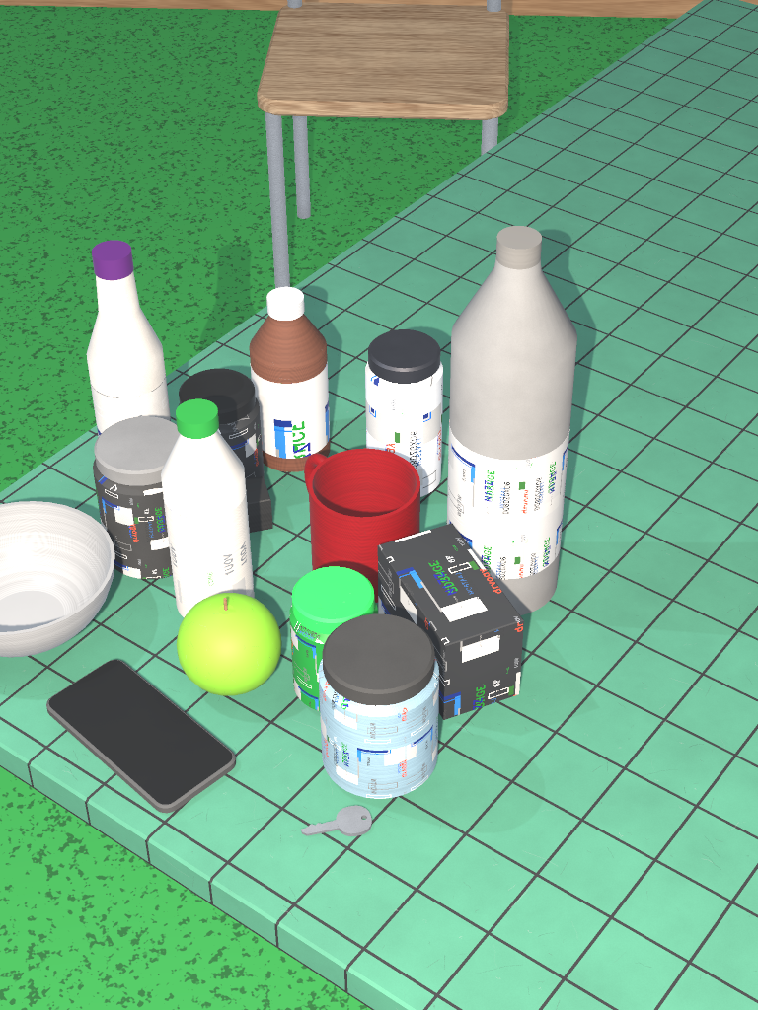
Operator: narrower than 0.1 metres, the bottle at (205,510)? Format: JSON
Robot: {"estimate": true}
